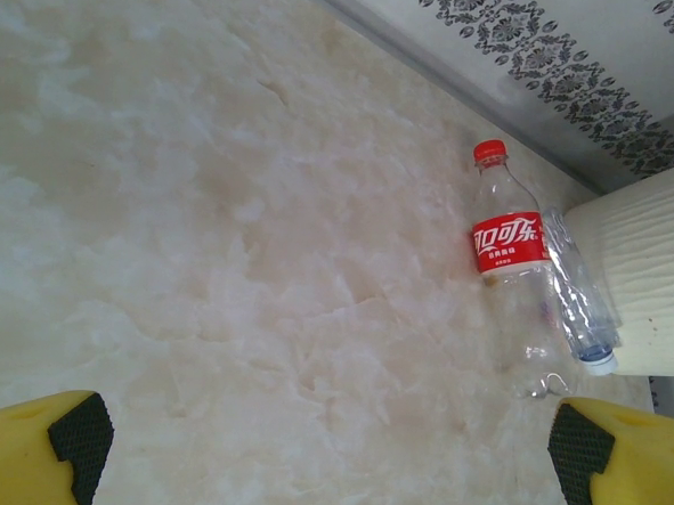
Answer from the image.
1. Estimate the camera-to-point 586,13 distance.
17.4 inches
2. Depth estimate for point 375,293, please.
13.9 inches
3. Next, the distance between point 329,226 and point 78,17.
8.3 inches
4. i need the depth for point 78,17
10.5 inches
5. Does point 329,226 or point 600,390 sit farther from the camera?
Point 600,390
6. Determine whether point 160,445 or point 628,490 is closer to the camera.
Point 628,490
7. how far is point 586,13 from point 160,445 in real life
20.5 inches
